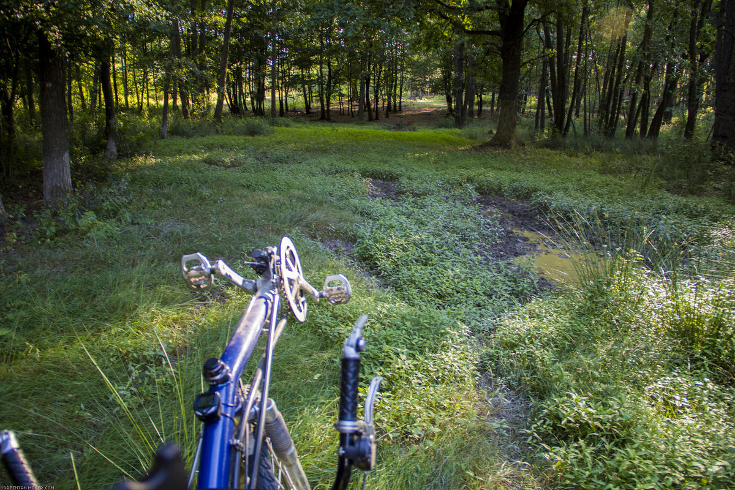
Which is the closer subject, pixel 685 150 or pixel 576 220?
pixel 576 220

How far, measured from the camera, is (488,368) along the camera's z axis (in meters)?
3.49

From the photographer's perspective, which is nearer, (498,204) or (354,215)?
(354,215)

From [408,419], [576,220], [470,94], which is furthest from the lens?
[470,94]

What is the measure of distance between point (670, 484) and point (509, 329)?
1.89 m

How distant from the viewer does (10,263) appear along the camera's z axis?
4102 millimetres

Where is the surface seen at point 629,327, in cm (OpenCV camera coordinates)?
(239, 76, 371)

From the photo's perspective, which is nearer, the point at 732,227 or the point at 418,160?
the point at 732,227

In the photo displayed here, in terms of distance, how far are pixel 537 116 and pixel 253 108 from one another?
20.8m

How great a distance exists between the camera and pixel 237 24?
82.6ft

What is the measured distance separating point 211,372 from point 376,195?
7.91 meters

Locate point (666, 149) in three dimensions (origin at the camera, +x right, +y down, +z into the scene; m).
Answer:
(8.46, -2.72, 11.54)

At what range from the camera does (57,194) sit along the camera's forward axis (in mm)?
7395

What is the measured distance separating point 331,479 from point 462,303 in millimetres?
2779

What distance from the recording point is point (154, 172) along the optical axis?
841 cm

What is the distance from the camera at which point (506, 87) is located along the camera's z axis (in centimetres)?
1446

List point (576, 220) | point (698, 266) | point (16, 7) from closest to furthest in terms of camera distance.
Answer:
point (698, 266)
point (16, 7)
point (576, 220)

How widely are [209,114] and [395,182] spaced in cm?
1247

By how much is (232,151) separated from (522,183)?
25.7ft

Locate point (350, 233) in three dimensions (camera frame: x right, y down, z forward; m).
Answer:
(-0.25, -0.17, 6.11)

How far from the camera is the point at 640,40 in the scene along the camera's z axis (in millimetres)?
21219

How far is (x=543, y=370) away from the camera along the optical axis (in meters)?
3.31

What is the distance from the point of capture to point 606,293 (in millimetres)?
4191
